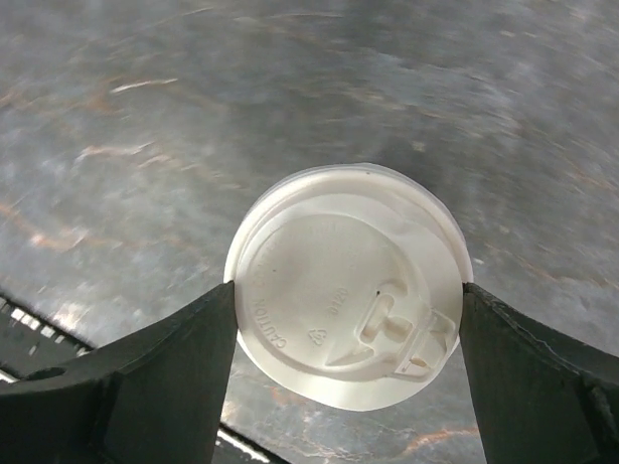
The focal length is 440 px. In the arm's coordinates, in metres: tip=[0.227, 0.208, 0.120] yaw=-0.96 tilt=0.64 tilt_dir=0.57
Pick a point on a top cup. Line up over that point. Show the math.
Top cup: at (349, 267)
Spot straight below the gripper: (347, 291)
Error right in the image ≈ 0.000 m
Error up in the image ≈ 0.011 m
Image right, in the arm's axes = (cos(yaw), sin(yaw)) = (cos(-0.96), sin(-0.96)) = (0.574, -0.819)
Image up, in the arm's axes = (-sin(yaw), cos(yaw)) = (0.819, 0.574)
Move = error right · image right + error up · image up = 0.000 · (0.574, -0.819) + 0.011 · (0.819, 0.574) = (0.009, 0.006) m
Goal = tip + move = (0.227, 0.208) + (0.009, 0.006) = (0.236, 0.214) m
Length of the move = √(0.009² + 0.006²) = 0.011 m
Lined up before moving (within 0.02 m)? 0.011 < 0.02, so yes
